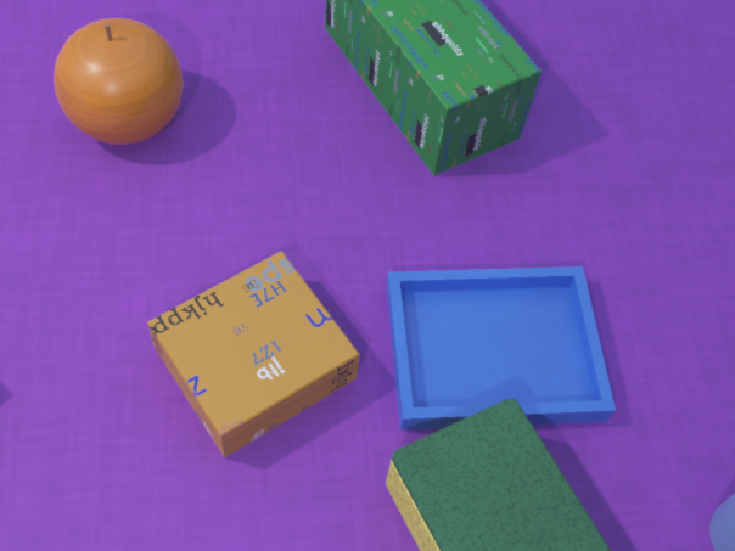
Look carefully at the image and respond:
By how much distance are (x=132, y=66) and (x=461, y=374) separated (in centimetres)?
23.5

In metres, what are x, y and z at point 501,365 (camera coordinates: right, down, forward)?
(0.068, 0.046, 0.484)

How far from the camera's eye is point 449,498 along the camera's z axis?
1.341ft

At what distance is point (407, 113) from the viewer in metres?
0.545

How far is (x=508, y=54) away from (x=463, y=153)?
61 millimetres

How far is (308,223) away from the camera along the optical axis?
20.67 inches

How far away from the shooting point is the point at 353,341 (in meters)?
0.489

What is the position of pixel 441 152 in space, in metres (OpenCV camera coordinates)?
(0.041, -0.068, 0.530)

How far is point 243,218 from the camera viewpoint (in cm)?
52.4

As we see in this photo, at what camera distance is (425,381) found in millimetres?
476

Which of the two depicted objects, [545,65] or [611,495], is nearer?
[611,495]

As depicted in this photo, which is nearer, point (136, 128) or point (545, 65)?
point (136, 128)

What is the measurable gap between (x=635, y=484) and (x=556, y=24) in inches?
12.10

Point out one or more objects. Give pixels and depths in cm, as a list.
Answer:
- box [253,352]: 45.0 cm
- tray [495,346]: 48.9 cm

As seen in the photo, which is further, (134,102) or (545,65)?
(545,65)

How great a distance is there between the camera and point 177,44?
588mm

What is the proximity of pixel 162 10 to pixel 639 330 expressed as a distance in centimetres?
35.2

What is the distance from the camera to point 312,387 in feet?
1.473
